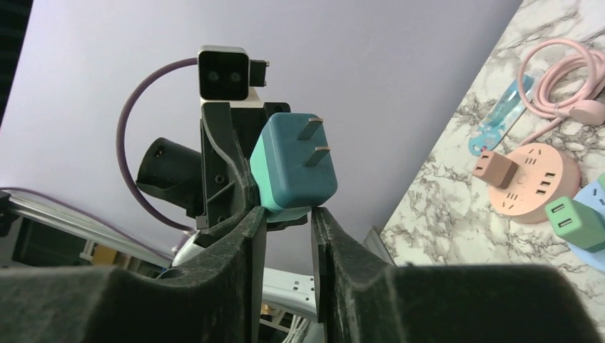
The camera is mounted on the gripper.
After mirroring the image left-to-right, would the plug sit to the left or right of the pink round hub? Answer in JSON.
=> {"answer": "right"}
Would the centre of the photo get closer to the pink round hub if the pink round hub were nudged slightly leftward? Answer in JSON.
=> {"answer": "yes"}
Flicking between left and right images of a stereo camera here, which would appear to jump more: the plug or the pink round hub? Answer in JSON.
=> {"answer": "the plug"}
